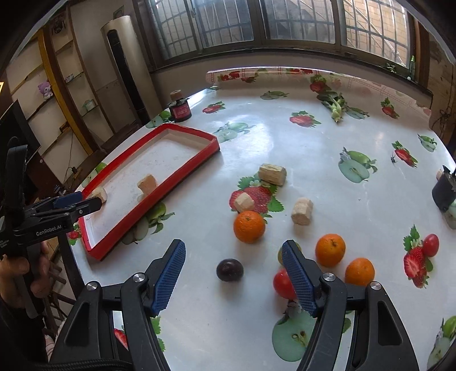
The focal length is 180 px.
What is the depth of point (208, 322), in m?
0.148
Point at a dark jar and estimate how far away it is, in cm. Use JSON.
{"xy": [179, 108], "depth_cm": 43.2}
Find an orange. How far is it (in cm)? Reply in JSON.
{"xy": [249, 227], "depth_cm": 18.3}
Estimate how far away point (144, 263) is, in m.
0.202
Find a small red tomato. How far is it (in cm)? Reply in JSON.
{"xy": [282, 285], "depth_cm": 14.3}
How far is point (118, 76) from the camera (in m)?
1.274
